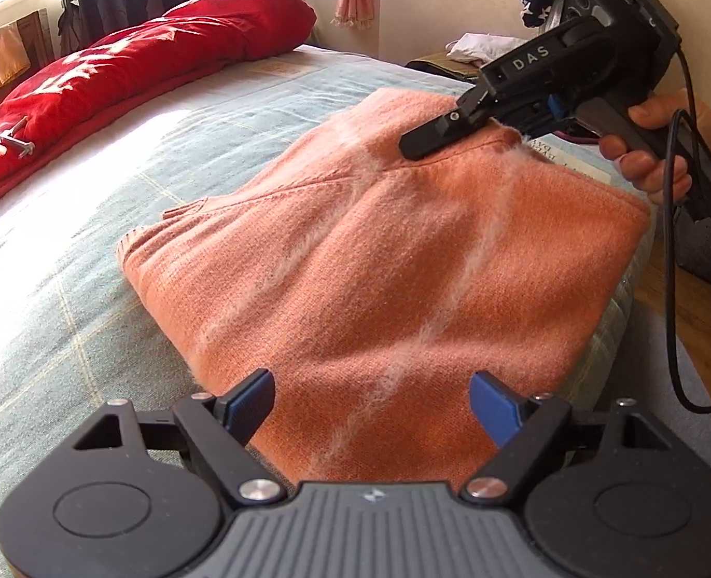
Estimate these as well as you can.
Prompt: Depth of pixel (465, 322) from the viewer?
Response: 16.1 cm.

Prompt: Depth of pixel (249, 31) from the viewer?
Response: 72.2 cm.

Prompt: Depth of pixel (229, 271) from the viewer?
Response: 22.0 cm.

